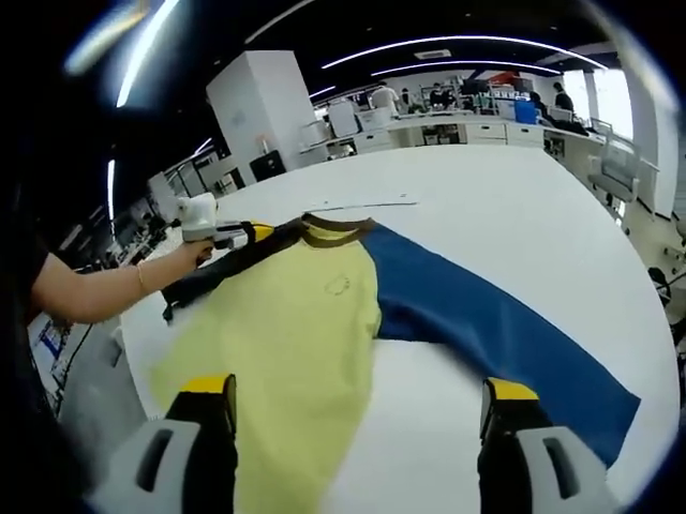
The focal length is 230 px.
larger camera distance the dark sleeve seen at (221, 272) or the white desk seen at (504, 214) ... dark sleeve
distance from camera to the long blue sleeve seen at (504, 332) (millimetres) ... 167
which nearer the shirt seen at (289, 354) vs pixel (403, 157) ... shirt seen at (289, 354)
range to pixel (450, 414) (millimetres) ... 140
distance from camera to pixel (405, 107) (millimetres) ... 3822
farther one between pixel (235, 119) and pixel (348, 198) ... pixel (235, 119)
